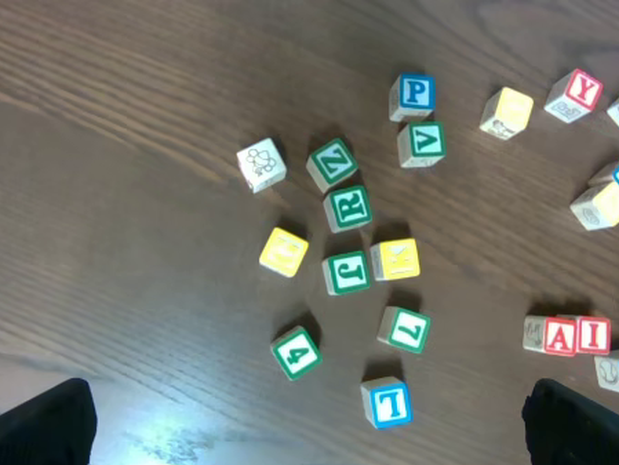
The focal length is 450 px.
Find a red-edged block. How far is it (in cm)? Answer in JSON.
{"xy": [561, 345], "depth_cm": 36.9}
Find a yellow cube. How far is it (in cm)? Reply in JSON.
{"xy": [286, 247], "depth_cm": 35.1}
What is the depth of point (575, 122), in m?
0.425
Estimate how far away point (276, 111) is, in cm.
39.2
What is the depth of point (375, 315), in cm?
38.4
